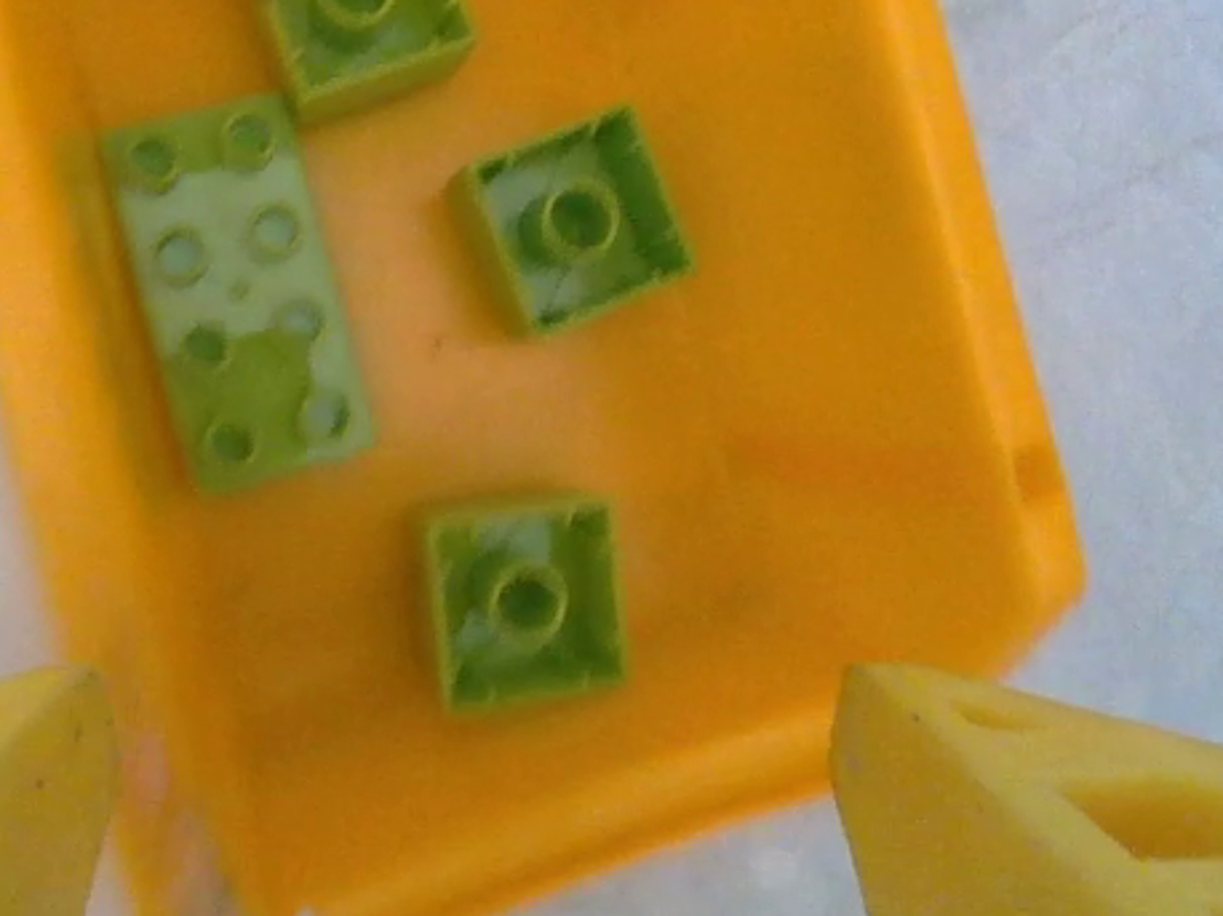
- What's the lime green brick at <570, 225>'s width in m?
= 0.033
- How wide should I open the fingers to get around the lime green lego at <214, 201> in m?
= 0.031
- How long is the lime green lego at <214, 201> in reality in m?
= 0.061
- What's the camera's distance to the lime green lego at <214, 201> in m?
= 0.174
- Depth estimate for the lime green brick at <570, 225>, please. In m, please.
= 0.182
